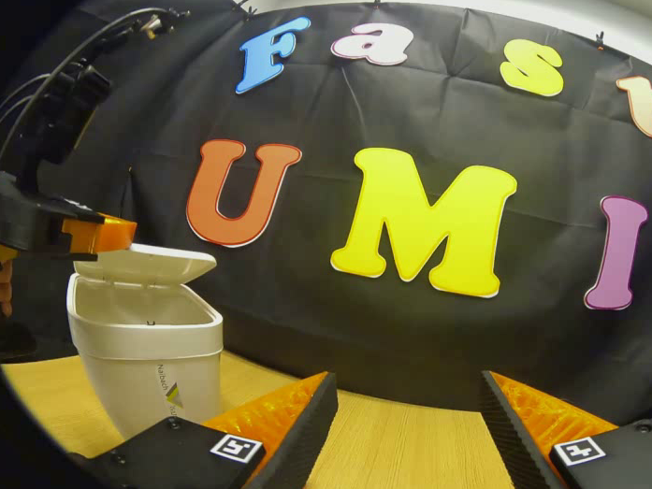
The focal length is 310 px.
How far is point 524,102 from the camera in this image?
559mm

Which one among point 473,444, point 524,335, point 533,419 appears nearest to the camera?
point 533,419

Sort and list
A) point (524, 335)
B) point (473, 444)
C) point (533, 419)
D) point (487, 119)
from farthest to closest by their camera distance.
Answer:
point (487, 119), point (524, 335), point (473, 444), point (533, 419)

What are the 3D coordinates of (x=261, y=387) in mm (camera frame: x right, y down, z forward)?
(-168, 357, 603)

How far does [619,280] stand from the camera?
1.357ft

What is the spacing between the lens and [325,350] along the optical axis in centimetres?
63.5

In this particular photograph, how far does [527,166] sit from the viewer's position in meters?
0.525

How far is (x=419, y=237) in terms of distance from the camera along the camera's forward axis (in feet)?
1.886

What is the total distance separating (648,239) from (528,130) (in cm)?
43.8

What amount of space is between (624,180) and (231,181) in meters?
0.996

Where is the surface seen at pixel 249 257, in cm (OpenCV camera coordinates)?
(-18.3, 3.4, 69.3)

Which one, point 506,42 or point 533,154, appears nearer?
point 533,154

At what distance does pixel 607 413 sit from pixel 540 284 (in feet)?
1.661

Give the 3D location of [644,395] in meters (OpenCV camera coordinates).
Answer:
(0.786, 0.480, 0.342)

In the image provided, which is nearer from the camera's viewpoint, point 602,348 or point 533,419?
point 533,419

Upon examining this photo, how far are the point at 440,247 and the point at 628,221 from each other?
0.472 meters

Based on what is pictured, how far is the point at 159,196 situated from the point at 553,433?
1009mm

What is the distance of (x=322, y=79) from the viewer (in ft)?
2.361

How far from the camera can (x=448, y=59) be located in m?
0.650

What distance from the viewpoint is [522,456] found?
0.061 m

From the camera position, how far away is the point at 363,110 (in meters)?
0.671

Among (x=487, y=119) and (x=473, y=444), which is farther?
(x=487, y=119)

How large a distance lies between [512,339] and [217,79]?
1.210 metres
